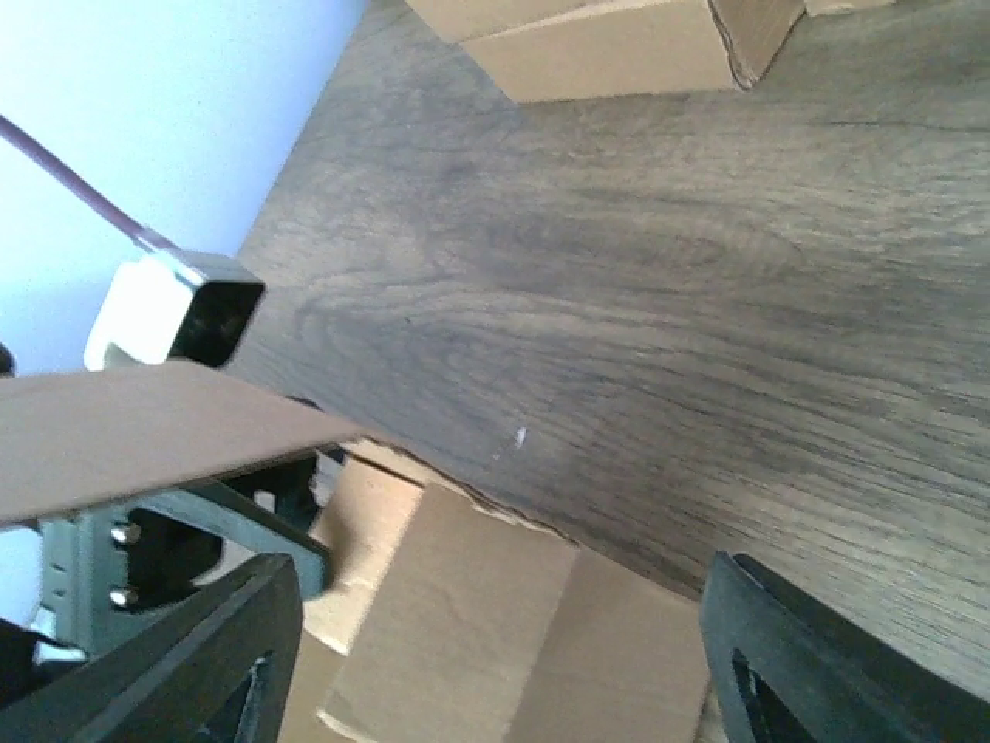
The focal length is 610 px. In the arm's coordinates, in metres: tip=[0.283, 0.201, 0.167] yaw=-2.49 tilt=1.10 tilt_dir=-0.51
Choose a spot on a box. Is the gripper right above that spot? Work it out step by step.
Box: pixel (616, 47)
Going straight down, the gripper lands at: (791, 658)
Error right in the picture ~ -0.009 m
Error up in the picture ~ 0.292 m
Picture right, in the arm's axes = (cos(yaw), sin(yaw)) = (cos(-2.49), sin(-2.49)) = (-0.795, -0.606)
Picture up, in the arm's axes = (-sin(yaw), cos(yaw)) = (0.606, -0.795)
Move = error right * picture right + error up * picture up = -0.009 * (-0.795, -0.606) + 0.292 * (0.606, -0.795) = (0.184, -0.227) m
New position = tip + move = (0.283, 0.201) + (0.184, -0.227) = (0.467, -0.026) m
Length of the move = sqrt(0.184**2 + (-0.227)**2) = 0.292 m
Lined up (within 0.02 m)? 0.292 >= 0.02, so no
